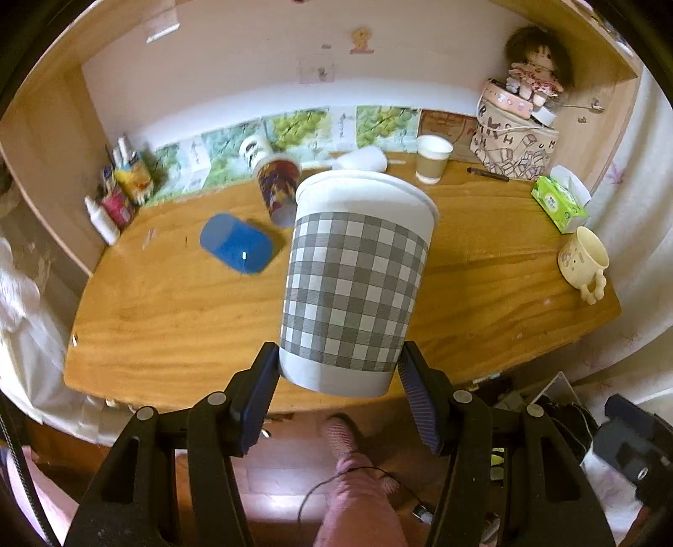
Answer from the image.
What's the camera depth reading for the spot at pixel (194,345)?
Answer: around 30.8 centimetres
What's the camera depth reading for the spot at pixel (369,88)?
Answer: around 44.8 centimetres
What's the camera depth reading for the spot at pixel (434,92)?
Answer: around 45.1 centimetres
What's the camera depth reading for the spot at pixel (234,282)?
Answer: around 36.1 centimetres
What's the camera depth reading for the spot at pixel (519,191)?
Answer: around 48.0 centimetres
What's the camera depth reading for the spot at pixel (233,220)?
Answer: around 35.4 centimetres
